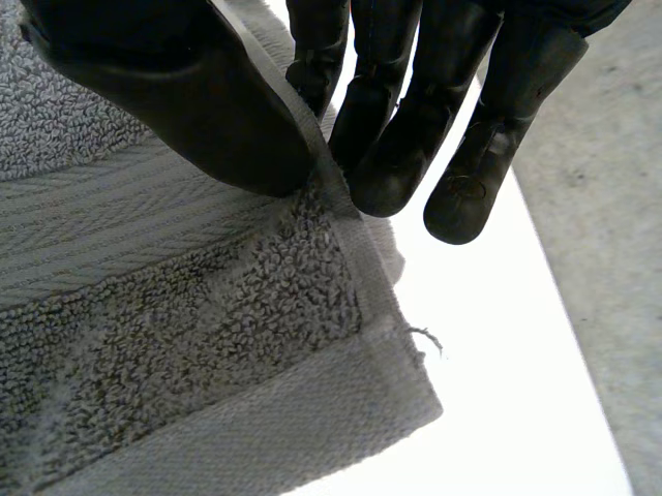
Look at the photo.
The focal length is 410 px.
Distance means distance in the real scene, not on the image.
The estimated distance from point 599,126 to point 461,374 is 400 mm.
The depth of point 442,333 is 334 mm.
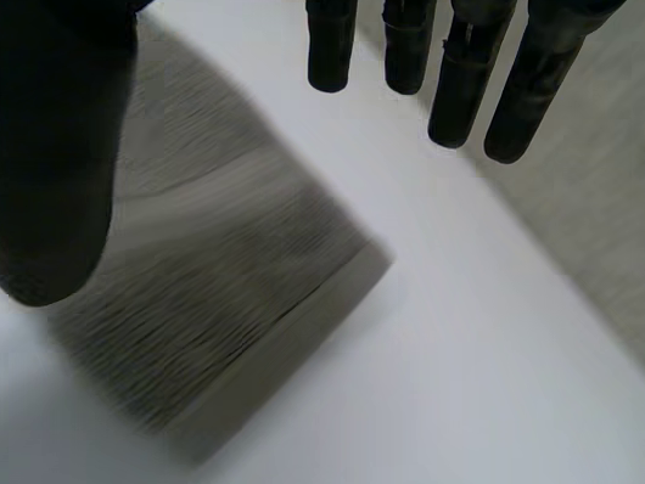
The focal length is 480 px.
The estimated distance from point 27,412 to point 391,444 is 170 mm.
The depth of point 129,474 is 162 mm.
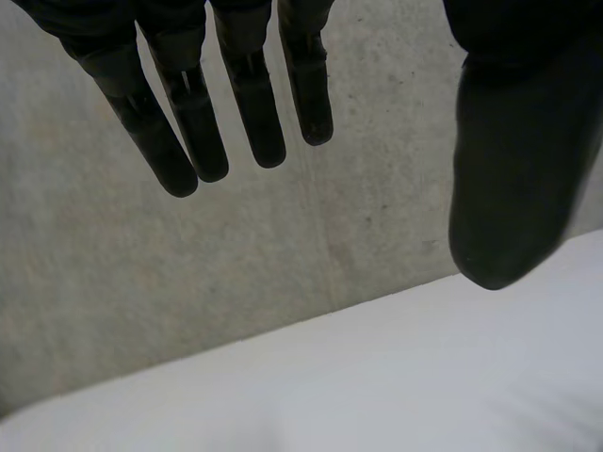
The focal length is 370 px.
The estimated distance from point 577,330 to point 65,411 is 689 mm.
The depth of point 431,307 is 602 mm.
